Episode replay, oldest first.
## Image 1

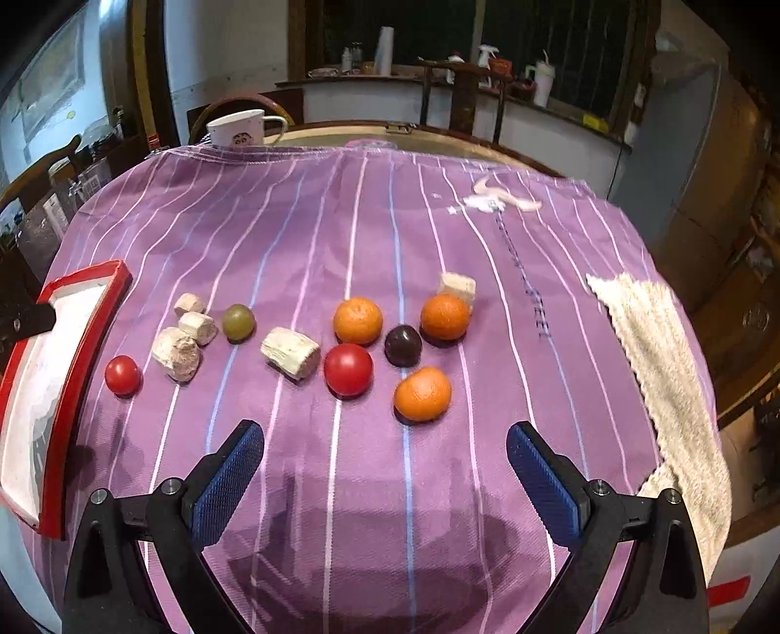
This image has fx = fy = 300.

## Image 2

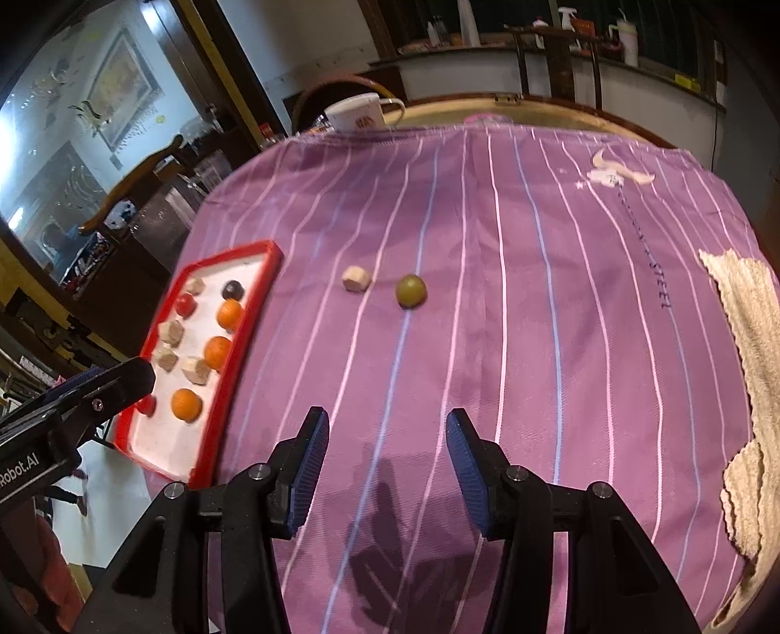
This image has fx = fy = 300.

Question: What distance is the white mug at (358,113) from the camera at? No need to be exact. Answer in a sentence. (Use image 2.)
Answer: The depth is 16 inches.

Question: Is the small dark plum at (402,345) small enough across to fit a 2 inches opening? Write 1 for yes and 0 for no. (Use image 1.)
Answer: 1

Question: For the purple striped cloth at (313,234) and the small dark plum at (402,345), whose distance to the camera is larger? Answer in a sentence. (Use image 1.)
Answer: The purple striped cloth, it's more distant.

